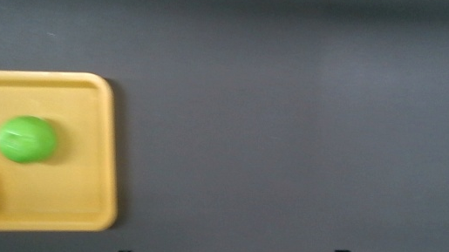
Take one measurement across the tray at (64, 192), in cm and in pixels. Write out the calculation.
Real size ≈ 26.3 cm
Edge pixels: (42, 72), (42, 229)
Size in pixels = 229 − 72 = 157 px
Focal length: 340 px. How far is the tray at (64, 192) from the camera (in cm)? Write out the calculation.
Depth = focal length × real size ÷ size in pixels = 340 × 26.3 ÷ 157 = 57.0 cm
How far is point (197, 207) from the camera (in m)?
0.608
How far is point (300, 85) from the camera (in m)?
0.591
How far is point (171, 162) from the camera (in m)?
0.595
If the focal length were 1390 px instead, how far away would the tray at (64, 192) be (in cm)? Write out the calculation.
Depth = focal length × real size ÷ size in pixels = 1390 × 26.3 ÷ 157 = 232.8 cm
